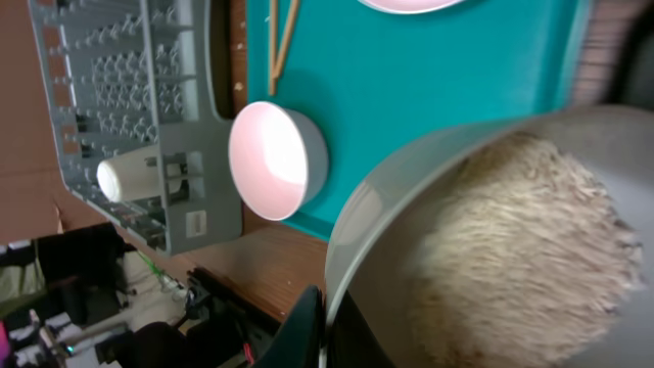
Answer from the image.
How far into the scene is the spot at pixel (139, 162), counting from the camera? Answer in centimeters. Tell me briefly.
The camera is 43.8 centimeters from the spot at pixel (139, 162).

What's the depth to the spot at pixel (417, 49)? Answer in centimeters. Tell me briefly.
It's about 26.1 centimeters away.

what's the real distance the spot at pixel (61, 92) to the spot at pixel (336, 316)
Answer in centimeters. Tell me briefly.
It comes to 81.0 centimeters.

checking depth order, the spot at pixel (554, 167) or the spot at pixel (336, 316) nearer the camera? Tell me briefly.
It looks like the spot at pixel (336, 316) is nearer.

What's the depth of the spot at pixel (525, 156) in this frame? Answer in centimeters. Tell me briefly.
Roughly 11.3 centimeters from the viewpoint.

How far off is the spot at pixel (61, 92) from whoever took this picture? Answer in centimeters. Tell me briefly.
Somewhere near 65.4 centimeters.

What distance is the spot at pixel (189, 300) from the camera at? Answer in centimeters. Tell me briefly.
I'd estimate 55.7 centimeters.

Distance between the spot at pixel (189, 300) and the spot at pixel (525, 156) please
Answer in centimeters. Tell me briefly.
approx 57.2 centimeters

